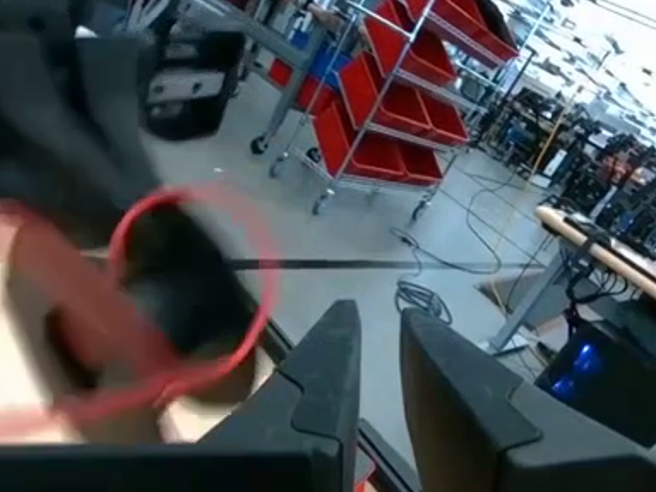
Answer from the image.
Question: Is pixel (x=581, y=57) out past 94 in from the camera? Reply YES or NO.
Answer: YES

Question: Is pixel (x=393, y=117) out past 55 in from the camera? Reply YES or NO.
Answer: YES

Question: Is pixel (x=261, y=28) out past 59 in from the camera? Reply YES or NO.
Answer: YES

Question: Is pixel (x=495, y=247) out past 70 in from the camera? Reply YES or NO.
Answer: YES

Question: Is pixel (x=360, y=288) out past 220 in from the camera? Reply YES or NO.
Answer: NO

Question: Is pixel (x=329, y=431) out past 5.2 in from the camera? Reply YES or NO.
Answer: NO

